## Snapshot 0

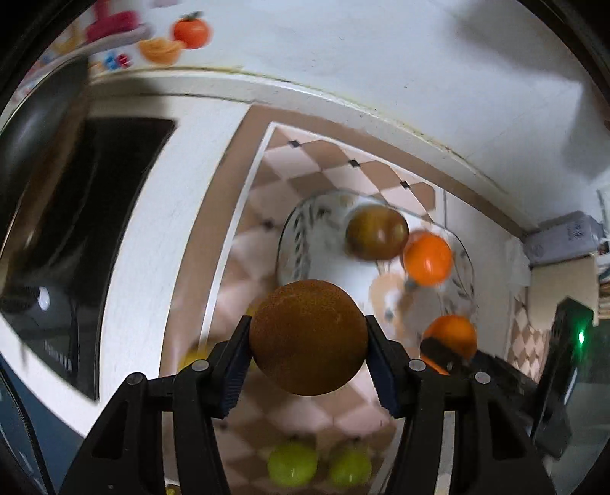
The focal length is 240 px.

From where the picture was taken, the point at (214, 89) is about 24.9 cm away.
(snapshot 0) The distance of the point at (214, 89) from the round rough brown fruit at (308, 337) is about 34.2 cm.
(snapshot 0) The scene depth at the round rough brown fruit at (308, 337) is 8.8 cm.
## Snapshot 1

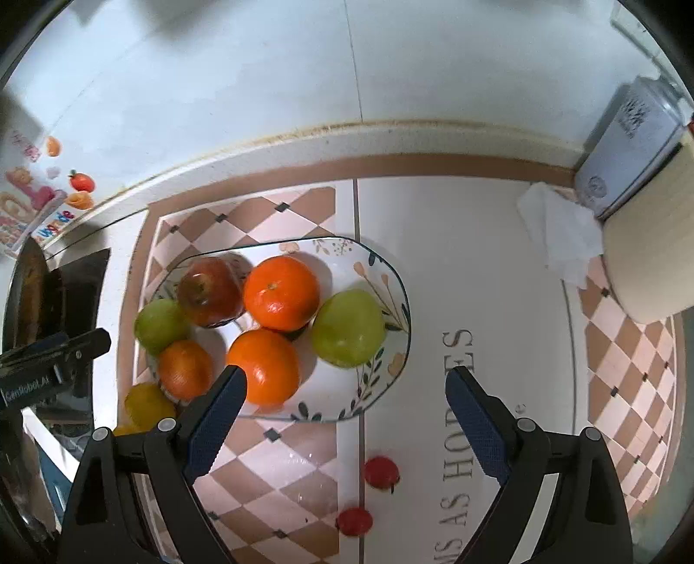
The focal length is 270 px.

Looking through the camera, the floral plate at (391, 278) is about 21.7 cm away.
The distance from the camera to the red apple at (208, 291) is 20.0 cm.
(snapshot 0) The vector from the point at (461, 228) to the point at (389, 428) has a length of 32.0 cm.
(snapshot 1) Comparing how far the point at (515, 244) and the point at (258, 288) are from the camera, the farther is the point at (515, 244).
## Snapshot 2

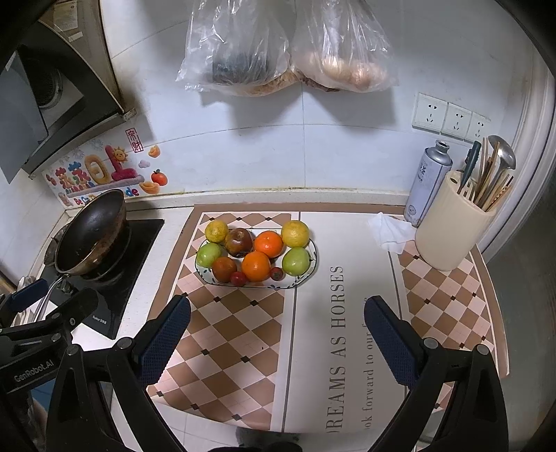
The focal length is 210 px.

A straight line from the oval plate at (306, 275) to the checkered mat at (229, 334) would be 19.5 cm long.
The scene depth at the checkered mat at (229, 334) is 38.4 cm.
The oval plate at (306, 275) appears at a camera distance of 42.8 cm.
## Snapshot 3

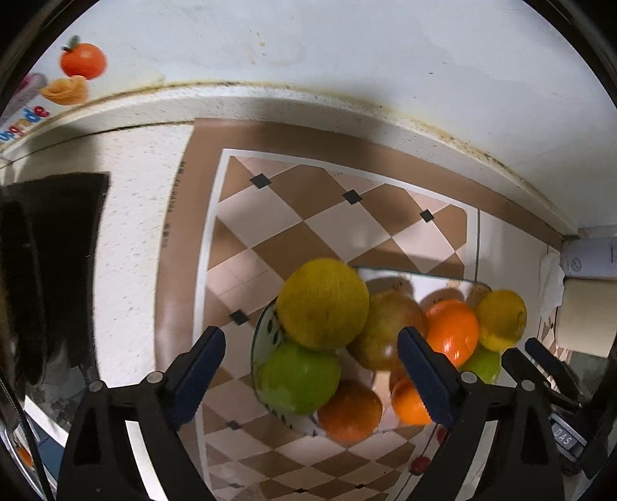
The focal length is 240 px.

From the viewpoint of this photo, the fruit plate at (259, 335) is 16.5 cm away.
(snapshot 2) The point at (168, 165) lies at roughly 54.2 cm from the camera.
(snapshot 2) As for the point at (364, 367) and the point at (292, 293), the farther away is the point at (292, 293).
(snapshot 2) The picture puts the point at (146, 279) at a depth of 48.0 cm.
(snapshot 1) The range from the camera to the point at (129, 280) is 29.4 cm.
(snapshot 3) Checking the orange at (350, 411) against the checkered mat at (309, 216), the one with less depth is the orange.
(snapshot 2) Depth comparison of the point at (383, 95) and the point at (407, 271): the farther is the point at (407, 271).
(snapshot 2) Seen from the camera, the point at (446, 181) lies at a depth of 32.8 cm.
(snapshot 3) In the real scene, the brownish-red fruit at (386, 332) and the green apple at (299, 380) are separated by 6.4 cm, point to point.
